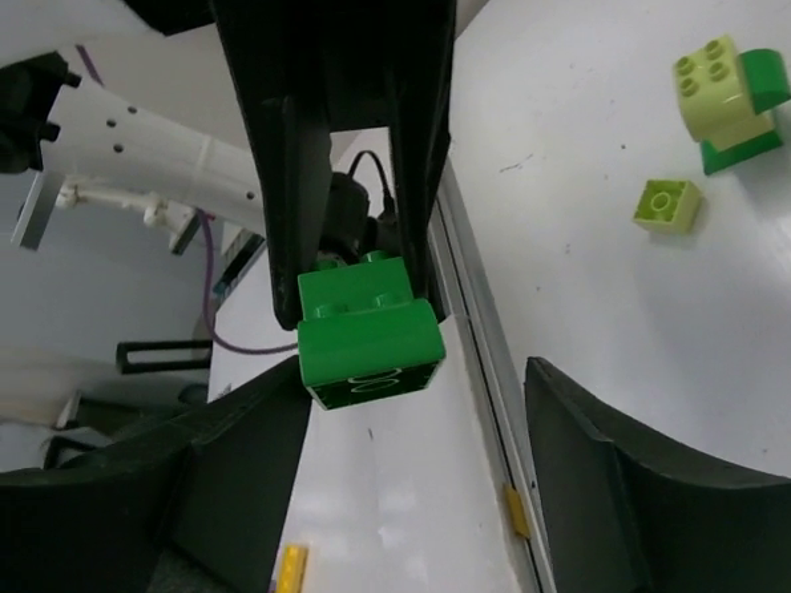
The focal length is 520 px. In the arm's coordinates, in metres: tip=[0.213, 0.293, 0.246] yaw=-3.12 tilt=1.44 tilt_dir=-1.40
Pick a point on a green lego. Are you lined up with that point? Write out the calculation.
Green lego: at (370, 342)
Going straight down, the gripper lands at: (416, 366)
Error right in the picture: about 0.017 m (measured in the arm's xy plane; from this camera angle, the point appears left of the landing spot)
Error up in the picture: about -0.007 m (measured in the arm's xy plane; from this camera angle, the point appears above the landing spot)
Picture right, in the arm's axes = (cos(yaw), sin(yaw)) = (cos(-3.12), sin(-3.12)) = (-1.000, -0.022)
Picture up, in the arm's axes = (-sin(yaw), cos(yaw)) = (0.022, -1.000)
Move = error right * picture right + error up * picture up = 0.017 * (-1.000, -0.022) + (-0.007) * (0.022, -1.000) = (-0.017, 0.007) m
Goal = tip + move = (0.213, 0.293) + (-0.017, 0.007) = (0.196, 0.300) m
Distance to move = sqrt((-0.017)^2 + 0.007^2) = 0.018 m
Lined up (within 0.02 m)? 0.018 < 0.02, so yes
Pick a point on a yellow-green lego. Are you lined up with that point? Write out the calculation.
Yellow-green lego: at (669, 204)
Going straight down, the gripper lands at: (416, 366)
Error right in the picture: about 0.014 m
Error up in the picture: about 0.166 m
Picture right, in the arm's axes = (cos(yaw), sin(yaw)) = (cos(-3.12), sin(-3.12)) = (-1.000, -0.022)
Picture up, in the arm's axes = (-sin(yaw), cos(yaw)) = (0.022, -1.000)
Move = error right * picture right + error up * picture up = 0.014 * (-1.000, -0.022) + 0.166 * (0.022, -1.000) = (-0.010, -0.166) m
Goal = tip + move = (0.213, 0.293) + (-0.010, -0.166) = (0.203, 0.127) m
Distance to move = sqrt((-0.010)^2 + (-0.166)^2) = 0.166 m
Lined up (within 0.02 m)? 0.166 >= 0.02, so no
